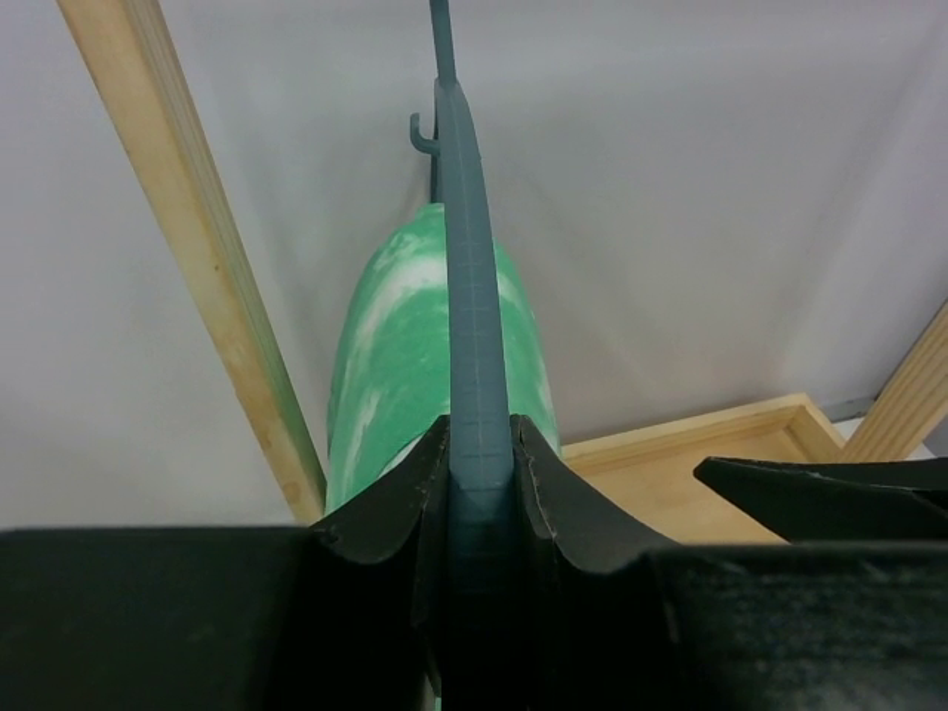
Q1. Find the left/right offset of the wooden rod near (123, 37) relative to the tips of the gripper. Report lengths in cm. Roughly is fine. Tell me briefly.
A1. Around 11 cm left.

